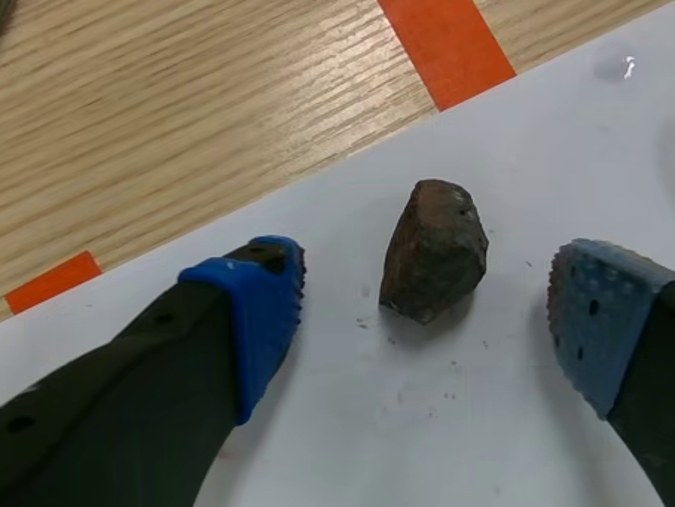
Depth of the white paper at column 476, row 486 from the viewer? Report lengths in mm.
119 millimetres from the camera.

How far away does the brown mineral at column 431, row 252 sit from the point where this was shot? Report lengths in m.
Looks like 0.107 metres.

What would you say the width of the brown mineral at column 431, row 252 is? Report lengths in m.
About 0.019 metres, judging by the image.

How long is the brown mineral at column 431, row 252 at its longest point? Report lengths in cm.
Estimated 2.7 centimetres.

